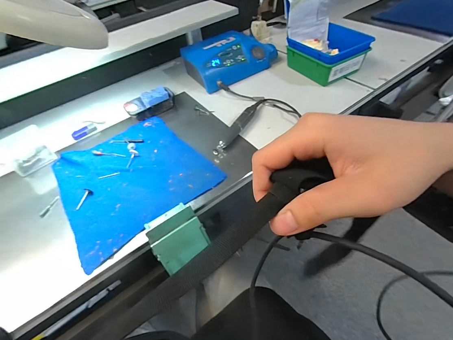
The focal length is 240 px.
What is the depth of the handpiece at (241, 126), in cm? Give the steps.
Edge pixels: (260, 99), (214, 154)
True size ≈ 16.8 cm
Size in pixels = √((260 − 214)² + (154 − 99)²) = 72 px
Depth = focal length × true size / size in pixels = 240 × 16.8 / 72 = 56.0 cm
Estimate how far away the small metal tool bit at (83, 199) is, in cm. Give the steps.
Edge pixels: (87, 188), (77, 210)
True size ≈ 4.5 cm
Size in pixels = √((87 − 77)² + (210 − 188)²) = 24 px
Depth = focal length × true size / size in pixels = 240 × 4.5 / 24 = 45.0 cm
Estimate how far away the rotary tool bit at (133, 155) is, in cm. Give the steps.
Edge pixels: (129, 143), (128, 167)
True size ≈ 5.5 cm
Size in pixels = √((129 − 128)² + (167 − 143)²) = 24 px
Depth = focal length × true size / size in pixels = 240 × 5.5 / 24 = 55.0 cm
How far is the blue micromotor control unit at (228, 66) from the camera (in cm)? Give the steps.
Edge pixels: (193, 78), (270, 44)
True size ≈ 26.3 cm
Size in pixels = √((270 − 193)² + (78 − 44)²) = 84 px
Depth = focal length × true size / size in pixels = 240 × 26.3 / 84 = 75.1 cm
